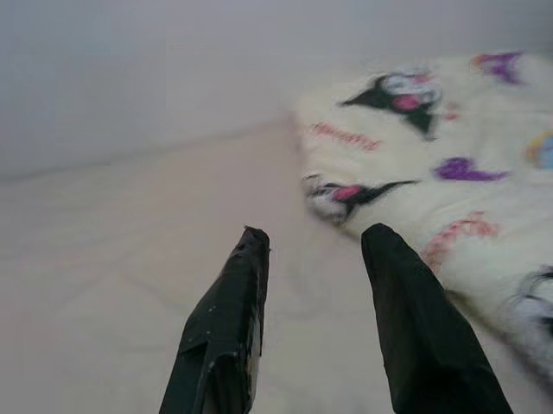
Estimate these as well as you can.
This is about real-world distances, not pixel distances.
Question: How long would a straight line from the point at (387, 178) to the point at (439, 78) be? A rough figure will do.
Answer: Roughly 345 mm

Question: How long would a straight line from the point at (26, 240) to the point at (403, 116) be? A rough figure will do.
Answer: Roughly 874 mm

Question: How long would a straight line from the point at (469, 348) to the point at (318, 216) be? A rough figure will do.
Answer: Roughly 587 mm

